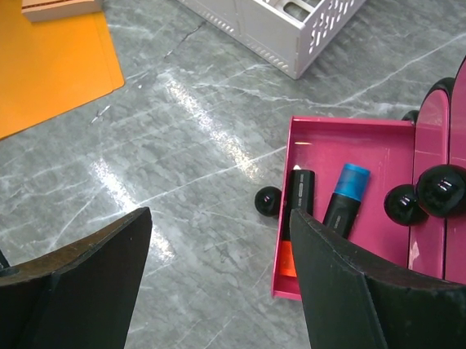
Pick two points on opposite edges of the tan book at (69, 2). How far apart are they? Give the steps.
Actual size ≈ 10.8 cm
Edge pixels: (22, 2), (101, 2)
Apparent size = 101 − 22 = 79 px
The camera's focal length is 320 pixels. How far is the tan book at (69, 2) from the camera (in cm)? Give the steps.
Distance from the camera = focal length × actual size ÷ apparent size = 320 × 10.8 ÷ 79 = 43.7 cm
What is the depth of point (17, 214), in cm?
38.5
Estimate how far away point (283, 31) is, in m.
0.304
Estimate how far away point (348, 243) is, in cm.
10.0
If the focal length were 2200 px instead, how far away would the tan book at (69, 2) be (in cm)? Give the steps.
Distance from the camera = focal length × actual size ÷ apparent size = 2200 × 10.8 ÷ 79 = 300.8 cm
